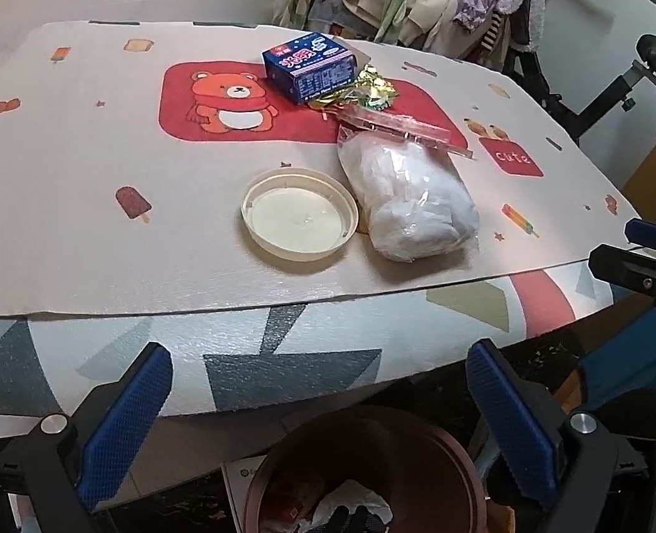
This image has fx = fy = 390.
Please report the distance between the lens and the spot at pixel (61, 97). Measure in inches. roughly 12.6 in
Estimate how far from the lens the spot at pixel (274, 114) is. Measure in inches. roughly 15.4 in
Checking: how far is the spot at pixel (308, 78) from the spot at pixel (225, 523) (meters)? roughly 0.686 m
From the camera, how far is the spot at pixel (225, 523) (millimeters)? roughly 539 mm
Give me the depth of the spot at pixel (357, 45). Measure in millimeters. roughly 590 mm
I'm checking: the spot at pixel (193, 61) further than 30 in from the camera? no
